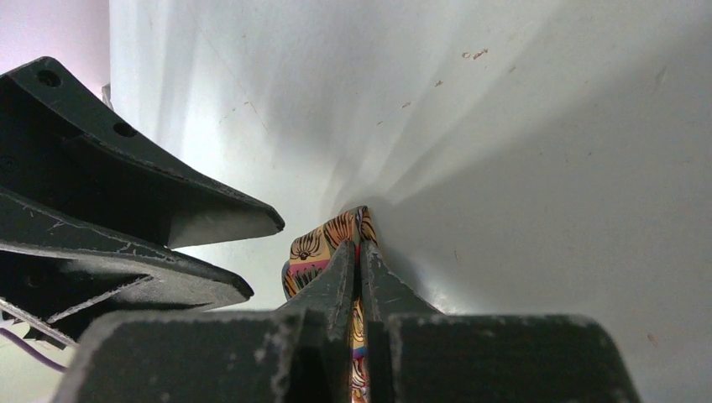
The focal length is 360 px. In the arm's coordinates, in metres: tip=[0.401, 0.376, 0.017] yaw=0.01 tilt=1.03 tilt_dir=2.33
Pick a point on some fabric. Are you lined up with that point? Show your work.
Fabric: pixel (312, 249)
Going straight down, the gripper lands at: (375, 240)
Error right in the image ≈ -0.015 m
Error up in the image ≈ -0.003 m
Image right, in the arm's axes = (cos(yaw), sin(yaw)) = (cos(0.01), sin(0.01)) = (1.000, 0.010)
Image up, in the arm's axes = (-sin(yaw), cos(yaw)) = (-0.010, 1.000)
Move = error right * image right + error up * image up = -0.015 * (1.000, 0.010) + (-0.003) * (-0.010, 1.000) = (-0.015, -0.003) m
New position = tip + move = (0.401, 0.376) + (-0.015, -0.003) = (0.386, 0.373) m
Distance to move = sqrt((-0.015)^2 + (-0.003)^2) = 0.015 m
Lined up (within 0.02 m)? 0.015 < 0.02, so yes
